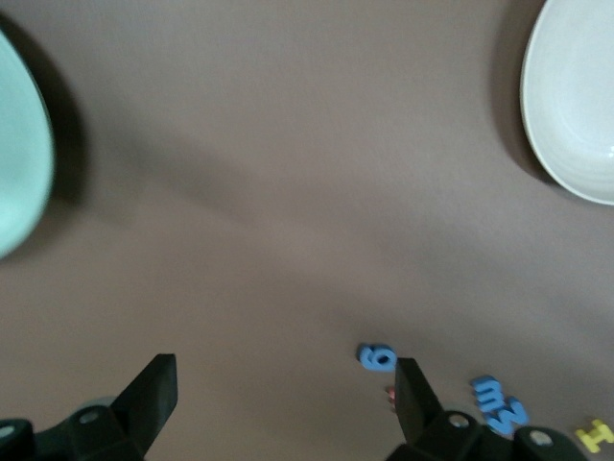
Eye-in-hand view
From the wrist camera view, how far is the round pale mint-green plate at (26,139) from the fingertips? No need to be exact. Answer: roughly 247 mm
what's the forward distance to the cream-white plate at (568,69) from the fingertips along the gripper's axis
No need to be exact. Answer: Something like 124 mm.
How much should the hand move in the plane normal to the approach direction to point right at the cream-white plate at (568,69)? No need to be exact. Answer: You'd go 201 mm to the right and 174 mm up.
